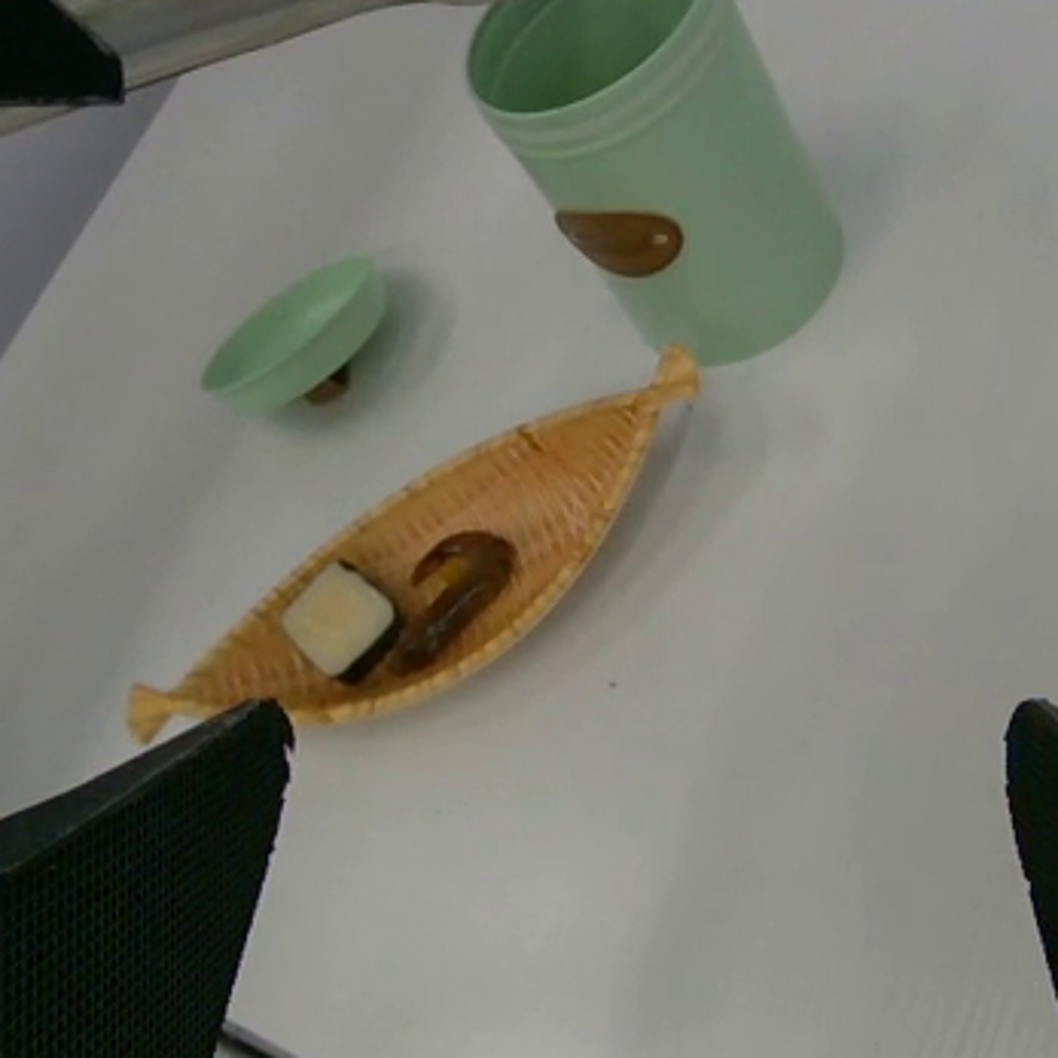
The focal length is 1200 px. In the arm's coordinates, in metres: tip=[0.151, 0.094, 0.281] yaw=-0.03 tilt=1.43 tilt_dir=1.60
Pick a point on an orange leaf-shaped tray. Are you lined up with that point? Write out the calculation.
Orange leaf-shaped tray: pixel (550, 480)
Where the gripper would land if it went straight down: (1012, 1039)
Gap right in the picture: about -0.162 m
Gap up in the picture: about 0.240 m
Picture right, in the arm's axes = (cos(yaw), sin(yaw)) = (cos(-0.03), sin(-0.03)) = (1.000, -0.030)
Picture up, in the arm's axes = (-sin(yaw), cos(yaw)) = (0.030, 1.000)
Move = gap right * picture right + gap up * picture up = -0.162 * (1.000, -0.030) + 0.240 * (0.030, 1.000) = (-0.155, 0.245) m
New position = tip + move = (0.151, 0.094) + (-0.155, 0.245) = (-0.004, 0.339) m
Length of the move = sqrt((-0.155)^2 + 0.245^2) = 0.290 m
Lined up (within 0.02 m)? 0.290 >= 0.02, so no
